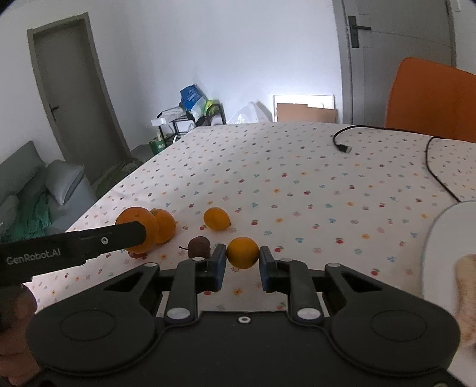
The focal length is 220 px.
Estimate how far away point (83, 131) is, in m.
1.93
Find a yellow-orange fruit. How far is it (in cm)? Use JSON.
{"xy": [217, 219], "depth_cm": 22.4}
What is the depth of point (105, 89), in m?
1.96
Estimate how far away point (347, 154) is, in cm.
30.5
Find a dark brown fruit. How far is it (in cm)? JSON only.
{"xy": [199, 247], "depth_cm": 18.8}
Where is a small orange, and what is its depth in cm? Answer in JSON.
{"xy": [242, 252], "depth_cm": 12.7}
